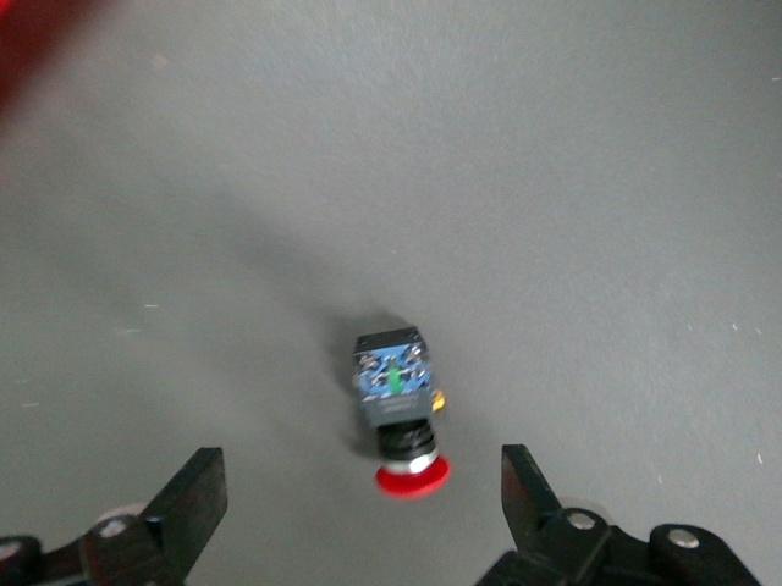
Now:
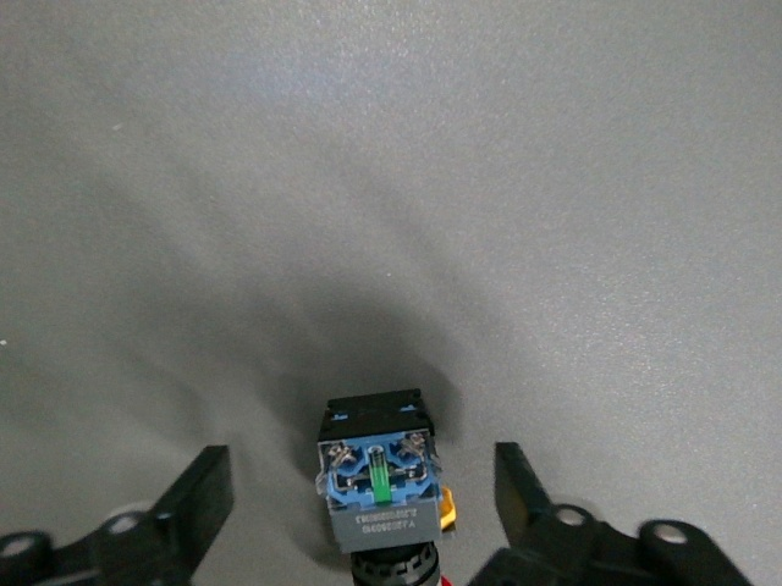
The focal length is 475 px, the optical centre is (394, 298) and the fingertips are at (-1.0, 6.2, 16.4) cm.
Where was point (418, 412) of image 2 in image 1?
[417, 337]
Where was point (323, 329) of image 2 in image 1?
[351, 286]
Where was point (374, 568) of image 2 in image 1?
[392, 435]
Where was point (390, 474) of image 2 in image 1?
[399, 373]
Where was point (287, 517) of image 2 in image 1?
[332, 419]
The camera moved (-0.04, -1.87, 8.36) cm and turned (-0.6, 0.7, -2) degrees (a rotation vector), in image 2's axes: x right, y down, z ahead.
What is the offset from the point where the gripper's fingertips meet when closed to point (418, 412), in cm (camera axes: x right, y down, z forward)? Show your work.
Same point in image 1: (417, 337)
Lens distortion: small
With the camera's turn undone = (417, 337) rotated by (0.6, -0.7, 2) degrees = (410, 333)
Parallax in y = 333 - 412 = -79 px
Pixels from centre = 333 - 298 = 35 px
Depth = (focal length · move down - pixels from centre · move ahead) / parallax = (475 · (-1.87) - 35 · 8.36) / (-79) = (-888.25 - 292.6) / (-79) = -1180.85 / (-79) = 14.9 cm
Right of the camera = (x - centre x) · depth / focal length = (418 - 394) · 14.9 / 475 = 0.8 cm
Down from the camera = (y - centre y) · depth / focal length = (412 - 298) · 14.9 / 475 = 3.6 cm
From the fingertips = (right, down, depth) - fingertips = (0.8, 3.6, 14.9) - (-1.0, 6.2, 16.4) = (1.8, -2.6, -1.5) cm
Would closing now pinch that exact spot? no
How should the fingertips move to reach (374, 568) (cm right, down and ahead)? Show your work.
Same point in image 1: (392, 435)
Lens distortion: small
With the camera's turn undone = (392, 435) rotated by (0.6, -0.7, 2) degrees = (382, 429)
Parallax in y = 429 - 568 = -139 px
Pixels from centre = 429 - 298 = 131 px
Depth = (focal length · move down - pixels from centre · move ahead) / parallax = (475 · (-1.87) - 131 · 8.36) / (-139) = (-888.25 - 1095.16) / (-139) = -1983.41 / (-139) = 14.3 cm
Right of the camera = (x - centre x) · depth / focal length = (374 - 394) · 14.3 / 475 = -0.6 cm
Down from the camera = (y - centre y) · depth / focal length = (568 - 298) · 14.3 / 475 = 8.1 cm
From the fingertips = (right, down, depth) - fingertips = (-0.6, 8.1, 14.3) - (-1.0, 6.2, 16.4) = (0.4, 1.9, -2.1) cm
Would closing now pinch that exact spot? no
